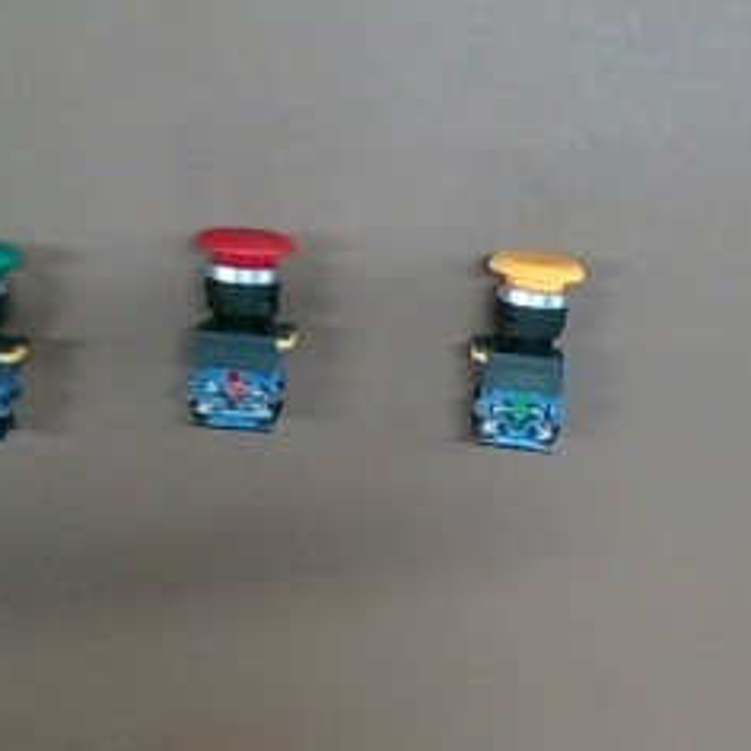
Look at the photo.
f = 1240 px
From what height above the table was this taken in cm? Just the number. 51.6
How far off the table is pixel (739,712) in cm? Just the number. 0.0
